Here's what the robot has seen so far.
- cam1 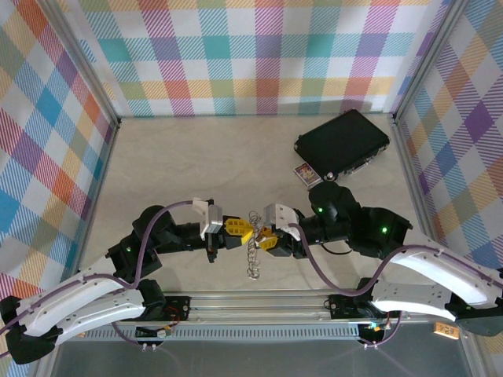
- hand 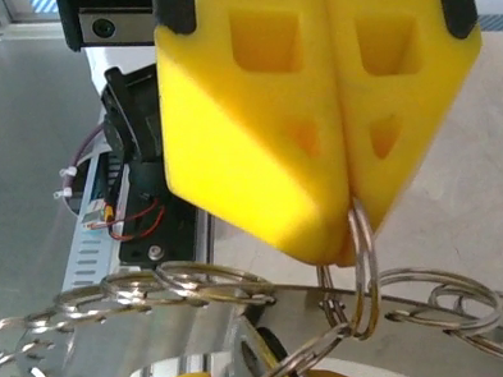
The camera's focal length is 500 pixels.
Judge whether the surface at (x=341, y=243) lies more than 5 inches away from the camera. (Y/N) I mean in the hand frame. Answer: N
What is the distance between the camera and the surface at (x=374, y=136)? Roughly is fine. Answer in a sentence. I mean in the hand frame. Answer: The surface at (x=374, y=136) appears at a camera distance of 3 inches.
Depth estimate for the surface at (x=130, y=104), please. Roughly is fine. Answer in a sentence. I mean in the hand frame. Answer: Relative to the camera, the surface at (x=130, y=104) sits at a depth of 16 inches.
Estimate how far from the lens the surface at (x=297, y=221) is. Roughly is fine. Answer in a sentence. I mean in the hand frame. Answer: Relative to the camera, the surface at (x=297, y=221) sits at a depth of 3 inches.
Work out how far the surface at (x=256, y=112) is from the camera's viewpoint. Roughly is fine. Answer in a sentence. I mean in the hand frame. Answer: The surface at (x=256, y=112) sits 3 inches from the camera.
